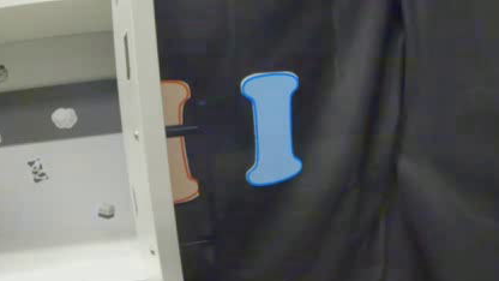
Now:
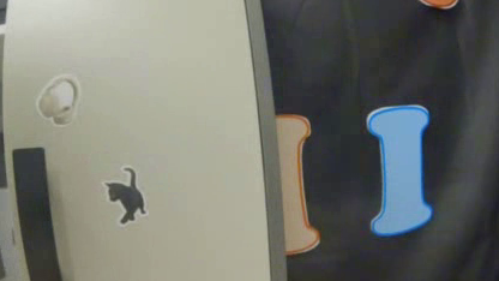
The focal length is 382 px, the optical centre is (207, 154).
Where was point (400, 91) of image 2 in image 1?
[272, 59]
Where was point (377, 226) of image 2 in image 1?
[251, 177]
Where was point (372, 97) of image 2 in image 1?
[246, 64]
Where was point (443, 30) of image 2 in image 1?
[318, 5]
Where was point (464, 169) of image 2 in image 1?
[332, 129]
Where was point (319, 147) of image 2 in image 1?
[197, 108]
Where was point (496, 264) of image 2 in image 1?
[367, 212]
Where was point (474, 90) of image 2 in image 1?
[344, 60]
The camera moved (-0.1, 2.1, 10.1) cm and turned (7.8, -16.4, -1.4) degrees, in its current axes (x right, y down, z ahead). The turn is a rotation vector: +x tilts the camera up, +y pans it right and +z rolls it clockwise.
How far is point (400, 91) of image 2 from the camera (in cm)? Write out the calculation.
Same point in image 1: (272, 59)
Lens distortion: too large to triangulate
Depth by eye ≈ 74.2 cm
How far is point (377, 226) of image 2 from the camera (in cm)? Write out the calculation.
Same point in image 1: (251, 177)
Lens distortion: too large to triangulate
Depth by eye ≈ 75.9 cm
